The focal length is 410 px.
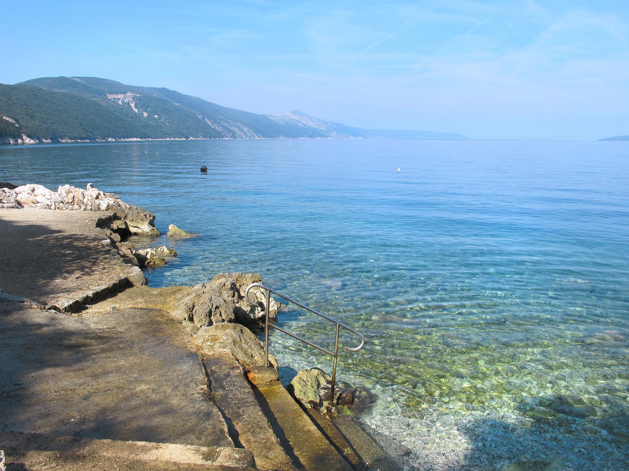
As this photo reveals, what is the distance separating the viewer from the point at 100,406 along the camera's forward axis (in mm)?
4344

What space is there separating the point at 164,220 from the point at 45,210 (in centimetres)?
494

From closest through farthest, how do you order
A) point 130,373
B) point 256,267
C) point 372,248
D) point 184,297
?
point 130,373 → point 184,297 → point 256,267 → point 372,248

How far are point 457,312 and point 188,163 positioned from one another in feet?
168

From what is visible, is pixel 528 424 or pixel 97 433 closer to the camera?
pixel 97 433

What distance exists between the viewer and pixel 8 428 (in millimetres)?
3777

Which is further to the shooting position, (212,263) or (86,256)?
(212,263)

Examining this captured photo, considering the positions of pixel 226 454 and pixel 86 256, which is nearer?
pixel 226 454

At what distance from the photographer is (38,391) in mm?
4496

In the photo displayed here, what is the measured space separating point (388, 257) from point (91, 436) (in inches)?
440

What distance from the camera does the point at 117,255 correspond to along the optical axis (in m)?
11.1

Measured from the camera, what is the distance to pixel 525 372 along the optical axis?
23.5 feet

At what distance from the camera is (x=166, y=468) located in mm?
3240

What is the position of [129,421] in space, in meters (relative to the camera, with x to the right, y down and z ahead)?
(-1.84, 1.86, 4.12)

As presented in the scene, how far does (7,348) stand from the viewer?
17.9 ft

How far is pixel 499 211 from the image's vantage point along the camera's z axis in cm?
2319

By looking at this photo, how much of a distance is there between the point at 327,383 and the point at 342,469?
2.08 m

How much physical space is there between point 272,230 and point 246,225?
1.73 meters

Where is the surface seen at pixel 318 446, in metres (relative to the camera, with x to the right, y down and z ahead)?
(0.04, 2.26, 4.42)

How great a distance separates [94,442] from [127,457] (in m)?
0.37

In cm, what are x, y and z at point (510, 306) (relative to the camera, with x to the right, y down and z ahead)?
(476, 173, 1005)

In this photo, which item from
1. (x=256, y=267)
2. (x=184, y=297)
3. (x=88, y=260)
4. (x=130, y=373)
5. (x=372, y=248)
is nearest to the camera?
(x=130, y=373)

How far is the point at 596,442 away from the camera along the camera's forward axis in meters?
5.58
